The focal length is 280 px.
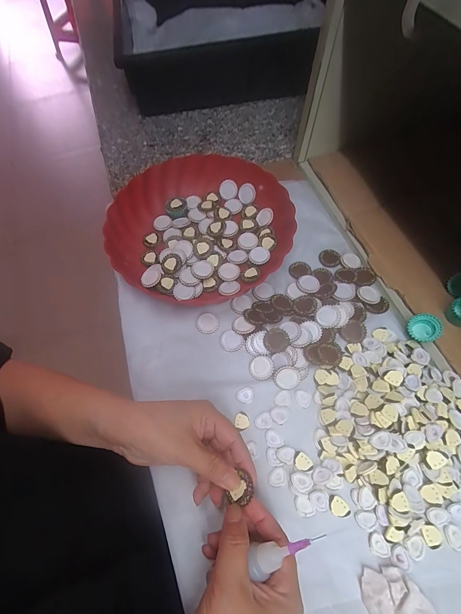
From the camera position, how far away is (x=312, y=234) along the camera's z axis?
422mm

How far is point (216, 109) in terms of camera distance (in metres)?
0.56

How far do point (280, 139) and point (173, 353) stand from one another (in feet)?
1.38

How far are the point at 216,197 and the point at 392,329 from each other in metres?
0.31

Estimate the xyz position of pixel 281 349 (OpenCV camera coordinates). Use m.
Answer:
(0.056, 0.050, 0.319)

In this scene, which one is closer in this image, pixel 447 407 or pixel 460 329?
pixel 447 407

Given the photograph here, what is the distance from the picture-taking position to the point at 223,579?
6.65 inches

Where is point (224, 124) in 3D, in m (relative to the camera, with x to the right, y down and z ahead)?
(-0.013, -0.321, 0.552)

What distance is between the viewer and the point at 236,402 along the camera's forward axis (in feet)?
0.99

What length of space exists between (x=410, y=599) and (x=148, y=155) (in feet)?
2.15

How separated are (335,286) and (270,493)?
247 millimetres

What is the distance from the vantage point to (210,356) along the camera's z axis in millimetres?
332

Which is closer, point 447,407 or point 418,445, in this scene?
point 418,445

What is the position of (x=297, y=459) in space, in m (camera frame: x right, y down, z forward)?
(0.067, 0.153, 0.269)

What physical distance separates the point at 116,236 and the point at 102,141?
0.28 m

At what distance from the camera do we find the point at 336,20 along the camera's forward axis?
0.36 metres

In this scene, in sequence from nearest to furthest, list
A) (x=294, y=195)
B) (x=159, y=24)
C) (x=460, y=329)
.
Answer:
1. (x=460, y=329)
2. (x=294, y=195)
3. (x=159, y=24)

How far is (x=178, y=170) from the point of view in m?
0.44

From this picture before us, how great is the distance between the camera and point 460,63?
45.3 centimetres

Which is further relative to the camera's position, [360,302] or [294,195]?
[294,195]

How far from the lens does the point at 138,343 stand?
343mm

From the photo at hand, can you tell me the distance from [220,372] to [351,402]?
0.465 feet

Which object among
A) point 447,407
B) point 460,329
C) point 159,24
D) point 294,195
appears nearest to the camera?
point 447,407
